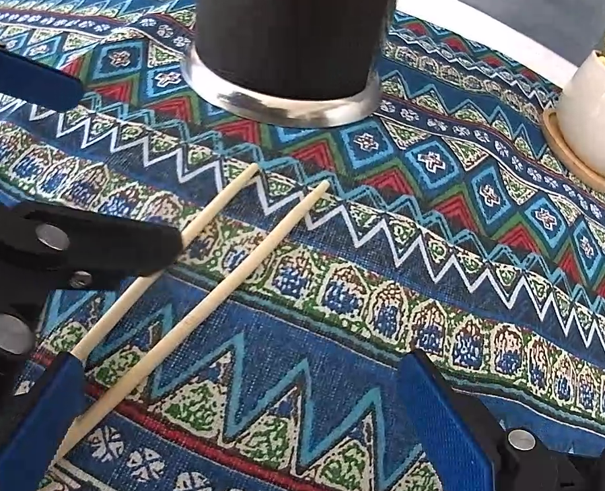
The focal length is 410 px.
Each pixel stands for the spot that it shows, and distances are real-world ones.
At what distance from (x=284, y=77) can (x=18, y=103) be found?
0.15 meters

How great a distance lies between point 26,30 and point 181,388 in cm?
29.0

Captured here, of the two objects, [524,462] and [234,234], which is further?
[234,234]

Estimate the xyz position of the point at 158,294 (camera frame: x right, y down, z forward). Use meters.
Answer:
(-0.049, 0.017, 0.132)

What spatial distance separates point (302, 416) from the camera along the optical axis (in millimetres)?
118

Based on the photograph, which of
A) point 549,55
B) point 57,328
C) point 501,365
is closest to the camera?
point 57,328

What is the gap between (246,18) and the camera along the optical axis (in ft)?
0.53

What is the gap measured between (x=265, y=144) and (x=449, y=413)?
0.14 m

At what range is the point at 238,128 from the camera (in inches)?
7.39

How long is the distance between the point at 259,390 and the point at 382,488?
51 millimetres

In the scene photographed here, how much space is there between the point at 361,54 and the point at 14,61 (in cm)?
15.8

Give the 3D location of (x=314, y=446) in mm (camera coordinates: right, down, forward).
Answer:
(5, 61, 114)

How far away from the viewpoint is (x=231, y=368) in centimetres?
12.3

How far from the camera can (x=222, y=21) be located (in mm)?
169

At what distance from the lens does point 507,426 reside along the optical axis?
128mm

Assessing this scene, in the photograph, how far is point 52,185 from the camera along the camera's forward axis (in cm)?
14.7

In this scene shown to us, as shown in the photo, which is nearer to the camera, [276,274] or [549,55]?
[276,274]

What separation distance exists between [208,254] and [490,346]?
0.12m

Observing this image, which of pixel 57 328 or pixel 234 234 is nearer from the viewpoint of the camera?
pixel 57 328

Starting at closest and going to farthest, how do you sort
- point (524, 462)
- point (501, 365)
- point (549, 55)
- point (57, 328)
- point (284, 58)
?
point (524, 462) → point (57, 328) → point (501, 365) → point (284, 58) → point (549, 55)

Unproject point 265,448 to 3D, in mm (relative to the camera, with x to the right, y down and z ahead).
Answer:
(-9, 60, 110)

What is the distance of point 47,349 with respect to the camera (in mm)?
111

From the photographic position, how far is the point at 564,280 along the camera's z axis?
177 millimetres
